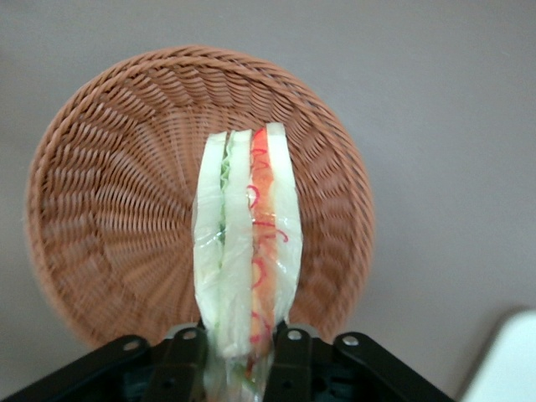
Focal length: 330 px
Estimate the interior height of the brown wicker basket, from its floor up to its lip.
0.047 meters
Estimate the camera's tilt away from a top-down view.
7°
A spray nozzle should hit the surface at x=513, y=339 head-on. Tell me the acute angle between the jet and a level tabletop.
87°
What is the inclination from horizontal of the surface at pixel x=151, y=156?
3°
